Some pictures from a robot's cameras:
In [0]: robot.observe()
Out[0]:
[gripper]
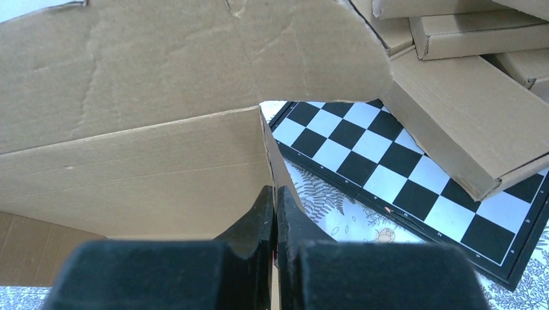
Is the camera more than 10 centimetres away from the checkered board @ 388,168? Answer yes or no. yes
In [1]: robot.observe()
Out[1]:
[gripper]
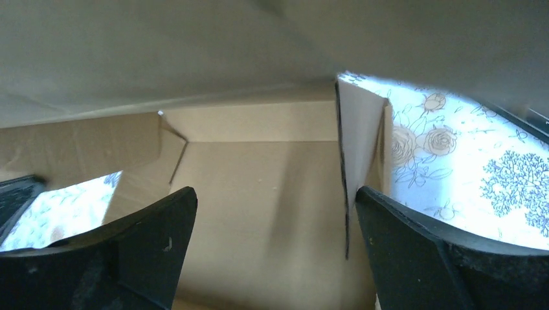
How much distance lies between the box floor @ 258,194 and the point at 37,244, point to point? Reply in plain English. 41 centimetres or so.
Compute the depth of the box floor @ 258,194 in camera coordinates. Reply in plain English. Depth: 30 centimetres.
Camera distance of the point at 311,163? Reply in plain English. 29 centimetres.
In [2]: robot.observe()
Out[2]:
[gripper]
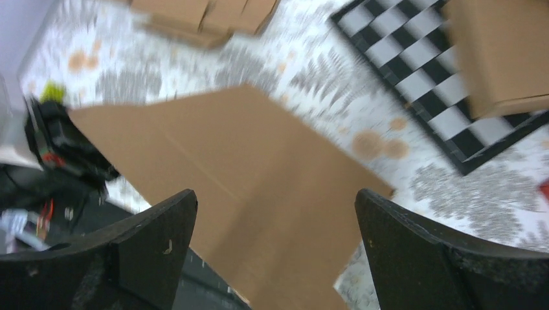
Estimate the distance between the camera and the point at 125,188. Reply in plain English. Approximately 50 centimetres.
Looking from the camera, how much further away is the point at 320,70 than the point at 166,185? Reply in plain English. Estimated 24 centimetres.
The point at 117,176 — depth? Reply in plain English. I'd estimate 33 centimetres.
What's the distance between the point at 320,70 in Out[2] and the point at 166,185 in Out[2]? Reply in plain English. Around 33 centimetres.
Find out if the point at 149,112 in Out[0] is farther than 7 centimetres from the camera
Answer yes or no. yes
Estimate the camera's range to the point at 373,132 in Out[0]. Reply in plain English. 35 centimetres.
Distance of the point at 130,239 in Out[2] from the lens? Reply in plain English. 8 centimetres, roughly.
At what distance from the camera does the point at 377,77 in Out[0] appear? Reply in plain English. 10 centimetres or so.
